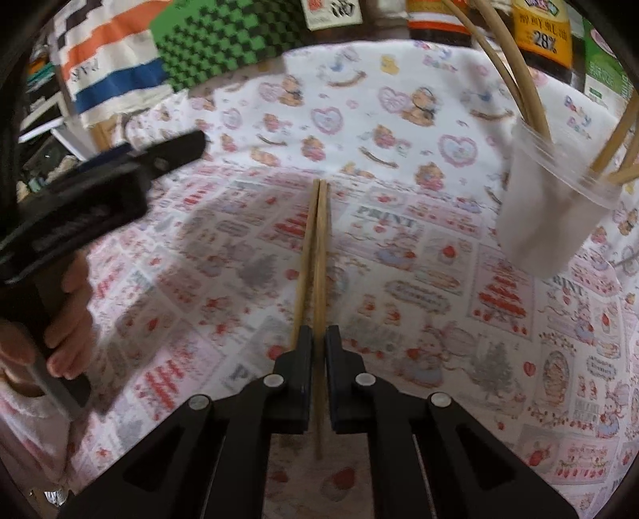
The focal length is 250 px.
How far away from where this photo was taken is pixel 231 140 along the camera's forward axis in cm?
28.4

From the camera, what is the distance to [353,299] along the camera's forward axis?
0.15 metres

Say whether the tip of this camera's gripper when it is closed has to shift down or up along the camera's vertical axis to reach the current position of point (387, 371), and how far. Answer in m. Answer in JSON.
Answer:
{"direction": "down", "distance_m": 0.018}

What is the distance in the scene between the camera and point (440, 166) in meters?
0.19

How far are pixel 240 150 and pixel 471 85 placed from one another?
28.7 cm

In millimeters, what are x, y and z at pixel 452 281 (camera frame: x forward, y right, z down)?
(148, 91, 8)

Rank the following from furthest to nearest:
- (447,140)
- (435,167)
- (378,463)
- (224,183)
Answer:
1. (224,183)
2. (435,167)
3. (447,140)
4. (378,463)

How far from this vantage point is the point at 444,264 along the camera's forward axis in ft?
0.52

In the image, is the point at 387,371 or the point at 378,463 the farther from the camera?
the point at 387,371

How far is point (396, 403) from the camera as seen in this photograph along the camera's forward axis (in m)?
0.07

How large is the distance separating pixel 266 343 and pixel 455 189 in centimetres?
21.5

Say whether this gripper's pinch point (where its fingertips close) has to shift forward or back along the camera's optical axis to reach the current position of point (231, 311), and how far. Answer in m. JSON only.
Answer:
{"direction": "forward", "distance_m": 0.031}

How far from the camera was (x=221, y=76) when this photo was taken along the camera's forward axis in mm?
206

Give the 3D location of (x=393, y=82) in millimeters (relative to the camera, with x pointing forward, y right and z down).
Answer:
(153, 63, -156)

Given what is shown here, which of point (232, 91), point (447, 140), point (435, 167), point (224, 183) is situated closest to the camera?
point (447, 140)

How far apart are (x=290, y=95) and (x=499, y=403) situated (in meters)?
0.30

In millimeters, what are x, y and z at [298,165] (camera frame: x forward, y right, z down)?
(278, -23, -125)

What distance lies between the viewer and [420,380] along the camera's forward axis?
0.11 metres

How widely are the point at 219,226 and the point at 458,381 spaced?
0.24 m

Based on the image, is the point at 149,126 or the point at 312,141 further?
the point at 149,126

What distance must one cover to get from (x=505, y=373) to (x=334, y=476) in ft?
0.36

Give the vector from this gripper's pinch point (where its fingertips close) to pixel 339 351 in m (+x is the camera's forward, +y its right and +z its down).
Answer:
(-0.032, 0.008, -0.002)

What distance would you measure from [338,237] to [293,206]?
63mm

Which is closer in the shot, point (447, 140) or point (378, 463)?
point (378, 463)

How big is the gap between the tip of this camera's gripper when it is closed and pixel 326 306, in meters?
0.03

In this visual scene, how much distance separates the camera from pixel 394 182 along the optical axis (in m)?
0.23

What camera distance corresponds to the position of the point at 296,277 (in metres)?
0.17
